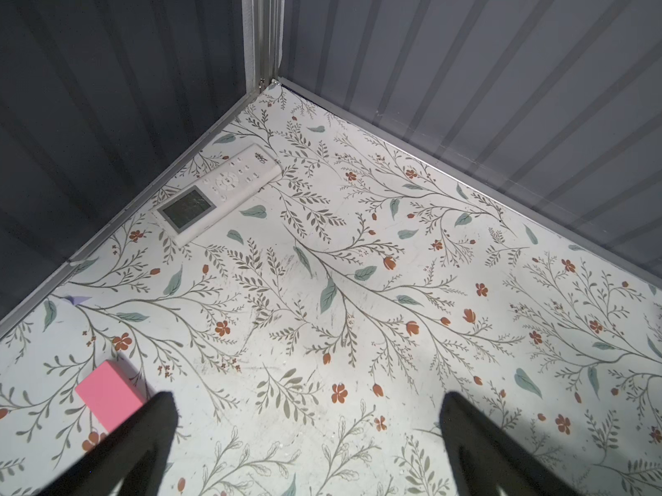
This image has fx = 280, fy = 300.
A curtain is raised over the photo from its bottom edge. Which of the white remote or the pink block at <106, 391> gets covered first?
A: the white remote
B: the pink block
B
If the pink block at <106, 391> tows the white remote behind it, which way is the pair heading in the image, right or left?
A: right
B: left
B
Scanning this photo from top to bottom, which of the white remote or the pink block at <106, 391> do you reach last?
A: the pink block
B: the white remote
A
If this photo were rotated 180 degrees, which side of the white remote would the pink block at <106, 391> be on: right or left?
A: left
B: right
B
